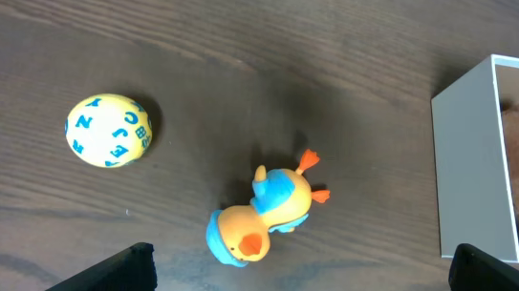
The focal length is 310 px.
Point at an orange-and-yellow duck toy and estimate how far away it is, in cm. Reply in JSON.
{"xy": [242, 225], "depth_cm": 25.7}
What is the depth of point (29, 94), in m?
0.30
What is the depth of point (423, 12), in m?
0.42
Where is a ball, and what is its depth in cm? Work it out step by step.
Location: (108, 125)
Endpoints: (108, 93), (108, 167)
Span in pixels = 167 - 93 = 74 px
Physical span ≈ 6.2 cm
Distance from the camera = focal length × physical span / span in pixels = 310 × 6.2 / 74 = 26.0 cm
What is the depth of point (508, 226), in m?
0.25
